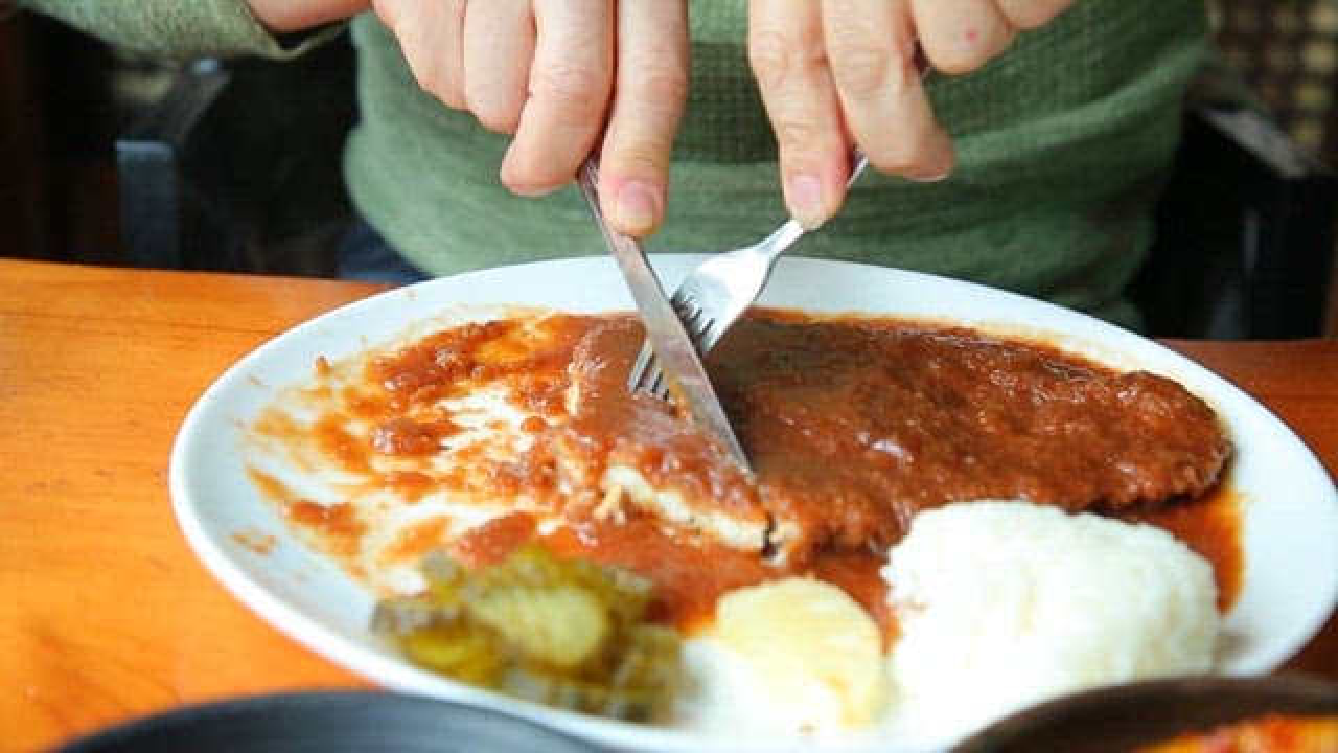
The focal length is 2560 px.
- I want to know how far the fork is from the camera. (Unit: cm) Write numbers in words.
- Seventy centimetres.
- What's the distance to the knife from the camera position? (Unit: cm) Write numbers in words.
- Sixty-seven centimetres.
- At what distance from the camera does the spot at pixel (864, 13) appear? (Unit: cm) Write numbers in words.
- Sixty-seven centimetres.
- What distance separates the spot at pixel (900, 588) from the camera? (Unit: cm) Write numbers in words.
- Sixty-one centimetres.
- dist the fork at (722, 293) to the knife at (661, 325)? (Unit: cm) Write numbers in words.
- Four centimetres.
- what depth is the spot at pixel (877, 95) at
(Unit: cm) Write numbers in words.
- Sixty-eight centimetres.
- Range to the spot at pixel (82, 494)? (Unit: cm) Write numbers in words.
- Sixty-six centimetres.
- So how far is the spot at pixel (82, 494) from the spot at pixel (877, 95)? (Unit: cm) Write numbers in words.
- Twenty-three centimetres.
